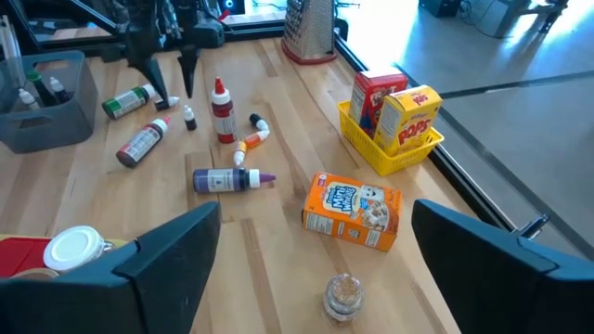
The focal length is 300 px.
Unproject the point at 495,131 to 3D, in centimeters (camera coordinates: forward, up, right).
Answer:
(192.7, 21.1, 129.0)

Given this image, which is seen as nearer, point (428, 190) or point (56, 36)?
point (428, 190)

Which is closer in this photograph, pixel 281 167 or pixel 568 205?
pixel 281 167

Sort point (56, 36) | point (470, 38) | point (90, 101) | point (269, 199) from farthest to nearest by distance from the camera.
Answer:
point (470, 38)
point (56, 36)
point (90, 101)
point (269, 199)

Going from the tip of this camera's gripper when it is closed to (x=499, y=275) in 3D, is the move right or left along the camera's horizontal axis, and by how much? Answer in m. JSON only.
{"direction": "right", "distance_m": 0.037}

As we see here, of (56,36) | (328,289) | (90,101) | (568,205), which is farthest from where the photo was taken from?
(568,205)

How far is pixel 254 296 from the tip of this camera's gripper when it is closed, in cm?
28.5

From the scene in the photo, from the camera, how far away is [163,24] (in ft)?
1.422

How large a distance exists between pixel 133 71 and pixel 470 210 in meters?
0.740

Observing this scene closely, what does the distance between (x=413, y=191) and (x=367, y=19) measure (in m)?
3.142

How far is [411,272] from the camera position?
0.378m

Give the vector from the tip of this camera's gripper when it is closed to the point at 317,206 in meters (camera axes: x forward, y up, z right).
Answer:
(0.286, -0.037, 0.019)

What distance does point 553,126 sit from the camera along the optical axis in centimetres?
198.3

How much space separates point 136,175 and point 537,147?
7.256 feet

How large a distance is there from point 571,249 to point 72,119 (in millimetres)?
1890

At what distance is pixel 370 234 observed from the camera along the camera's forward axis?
1.252ft

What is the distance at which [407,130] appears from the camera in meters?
0.438

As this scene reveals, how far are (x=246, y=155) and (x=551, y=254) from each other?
47.1 cm

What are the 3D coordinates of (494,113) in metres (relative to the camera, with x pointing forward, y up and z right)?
(2.064, 0.348, 1.375)

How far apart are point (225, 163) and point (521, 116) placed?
2.297 m

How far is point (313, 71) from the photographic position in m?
0.713

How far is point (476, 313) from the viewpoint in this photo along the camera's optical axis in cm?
7.7

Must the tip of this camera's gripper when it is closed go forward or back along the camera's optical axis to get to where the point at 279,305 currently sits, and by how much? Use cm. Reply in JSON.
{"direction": "forward", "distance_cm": 23.7}

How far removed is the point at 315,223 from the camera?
0.402 metres

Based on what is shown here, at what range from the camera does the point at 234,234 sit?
409 mm

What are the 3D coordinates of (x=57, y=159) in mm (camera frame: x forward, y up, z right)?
(495, 8, -395)

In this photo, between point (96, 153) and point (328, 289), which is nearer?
point (328, 289)
